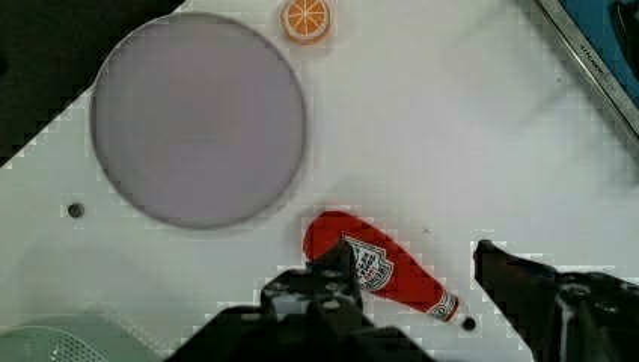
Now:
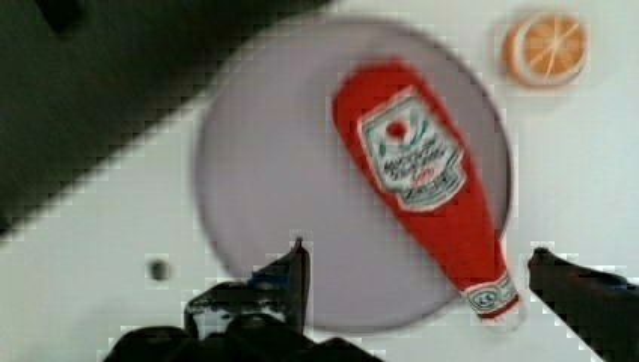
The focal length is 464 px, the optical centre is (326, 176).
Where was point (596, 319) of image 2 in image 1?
on the gripper
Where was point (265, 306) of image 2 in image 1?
on the gripper
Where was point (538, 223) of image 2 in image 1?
[587, 223]
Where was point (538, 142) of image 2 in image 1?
[581, 170]
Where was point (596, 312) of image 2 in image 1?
on the gripper
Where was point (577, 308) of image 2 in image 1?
on the gripper
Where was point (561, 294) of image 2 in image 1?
on the gripper
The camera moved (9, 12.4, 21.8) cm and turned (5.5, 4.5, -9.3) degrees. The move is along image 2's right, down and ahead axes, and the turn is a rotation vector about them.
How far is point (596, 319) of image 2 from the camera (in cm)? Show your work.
Same point in image 1: it moves with the camera, so can't triangulate
Estimated depth ≈ 13.1 cm
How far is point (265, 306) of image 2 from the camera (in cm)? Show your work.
Same point in image 1: it moves with the camera, so can't triangulate
Estimated depth ≈ 11.1 cm
